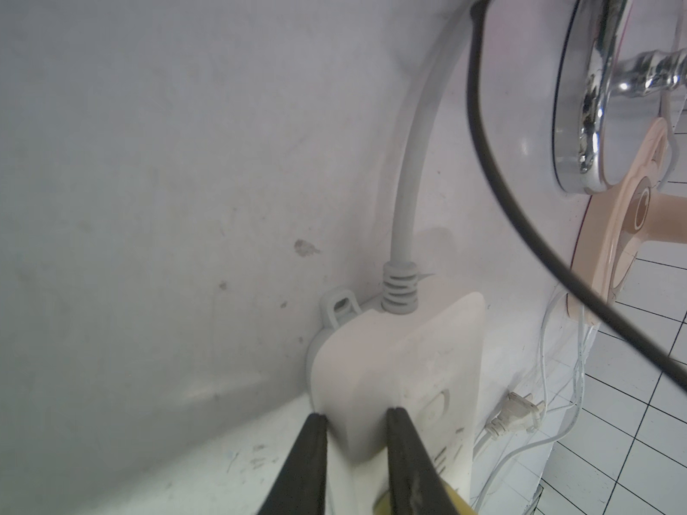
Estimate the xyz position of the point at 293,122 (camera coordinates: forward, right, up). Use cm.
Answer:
(7.0, -1.2, 3.1)

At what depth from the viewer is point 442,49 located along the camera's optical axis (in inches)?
3.61

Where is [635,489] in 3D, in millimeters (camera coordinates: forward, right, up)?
(517, 517, -386)

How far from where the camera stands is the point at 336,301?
9.2 cm

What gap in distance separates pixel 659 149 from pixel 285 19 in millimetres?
367

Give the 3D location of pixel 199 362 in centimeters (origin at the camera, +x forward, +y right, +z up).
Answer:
(7.4, -3.7, -2.5)

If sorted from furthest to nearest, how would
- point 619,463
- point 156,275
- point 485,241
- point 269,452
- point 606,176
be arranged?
point 619,463 → point 606,176 → point 485,241 → point 269,452 → point 156,275

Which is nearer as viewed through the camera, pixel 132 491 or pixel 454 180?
pixel 132 491

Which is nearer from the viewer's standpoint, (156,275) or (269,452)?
(156,275)

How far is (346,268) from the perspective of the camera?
0.095m

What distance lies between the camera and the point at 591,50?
0.145 metres

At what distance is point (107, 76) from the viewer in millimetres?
49

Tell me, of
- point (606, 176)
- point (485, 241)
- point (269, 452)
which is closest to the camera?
point (269, 452)

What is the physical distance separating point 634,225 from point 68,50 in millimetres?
403

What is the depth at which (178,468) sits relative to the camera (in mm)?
79

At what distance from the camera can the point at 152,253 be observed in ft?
0.198

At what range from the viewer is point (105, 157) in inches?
2.03

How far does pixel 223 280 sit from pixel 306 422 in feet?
0.141

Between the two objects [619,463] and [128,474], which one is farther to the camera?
[619,463]

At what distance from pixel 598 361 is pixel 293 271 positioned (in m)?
0.706

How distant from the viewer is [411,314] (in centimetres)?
9.2

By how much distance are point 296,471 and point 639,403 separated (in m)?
0.720
